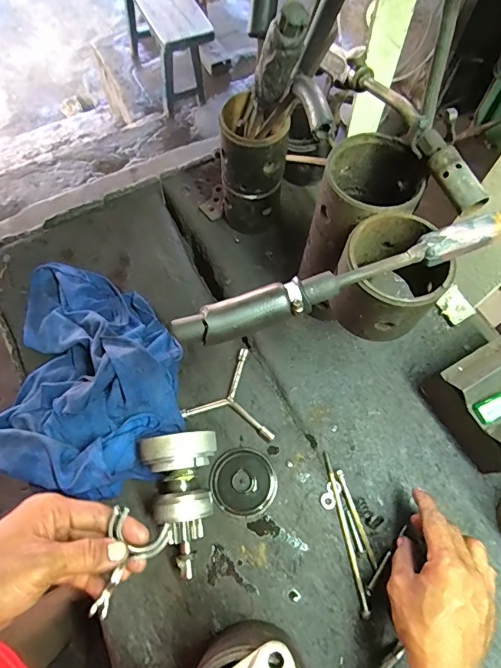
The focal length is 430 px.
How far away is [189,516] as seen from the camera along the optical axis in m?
0.43

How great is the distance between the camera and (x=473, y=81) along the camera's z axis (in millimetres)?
1777

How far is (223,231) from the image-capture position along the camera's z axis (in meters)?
0.63

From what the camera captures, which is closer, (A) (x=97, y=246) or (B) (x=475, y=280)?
(A) (x=97, y=246)

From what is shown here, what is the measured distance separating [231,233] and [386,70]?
0.912 ft

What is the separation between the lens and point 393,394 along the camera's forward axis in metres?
0.54

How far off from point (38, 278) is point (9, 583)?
42.2cm

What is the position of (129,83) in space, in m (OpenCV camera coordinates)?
(-0.692, -1.430, 2.445)

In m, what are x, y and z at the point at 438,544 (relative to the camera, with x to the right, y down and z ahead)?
(0.171, 0.191, 0.389)

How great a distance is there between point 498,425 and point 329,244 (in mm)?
258

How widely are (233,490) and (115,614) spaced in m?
0.17

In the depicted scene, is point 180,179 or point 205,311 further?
point 180,179

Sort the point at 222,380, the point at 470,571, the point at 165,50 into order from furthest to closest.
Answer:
the point at 165,50
the point at 222,380
the point at 470,571

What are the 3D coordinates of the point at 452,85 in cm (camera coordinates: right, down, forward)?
(86.2, -106.0, 182.0)

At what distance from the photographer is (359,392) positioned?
0.54 m

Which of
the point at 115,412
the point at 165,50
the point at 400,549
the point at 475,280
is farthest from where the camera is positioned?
the point at 165,50

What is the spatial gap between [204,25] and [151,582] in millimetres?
2130

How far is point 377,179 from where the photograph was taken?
43.8cm

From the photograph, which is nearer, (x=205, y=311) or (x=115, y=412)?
(x=205, y=311)

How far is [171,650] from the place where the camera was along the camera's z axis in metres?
0.44

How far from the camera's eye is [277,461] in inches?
19.91

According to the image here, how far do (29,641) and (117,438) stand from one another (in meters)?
0.33

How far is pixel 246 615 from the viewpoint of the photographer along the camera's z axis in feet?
1.48
